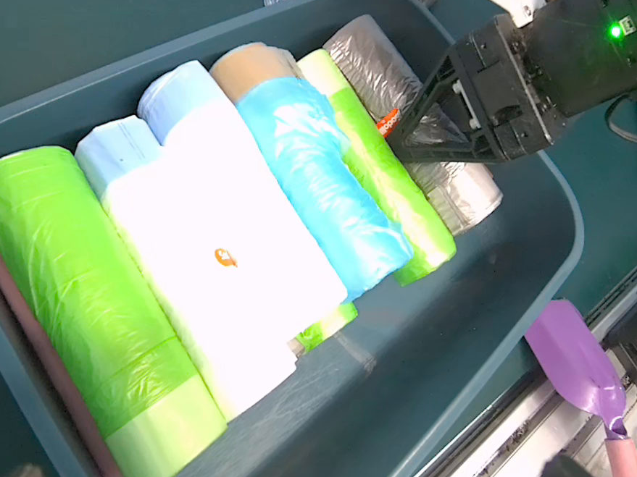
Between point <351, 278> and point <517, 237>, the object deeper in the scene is point <517, 237>.
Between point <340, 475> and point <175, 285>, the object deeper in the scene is point <340, 475>.
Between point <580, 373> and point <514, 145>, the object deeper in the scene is point <580, 373>.
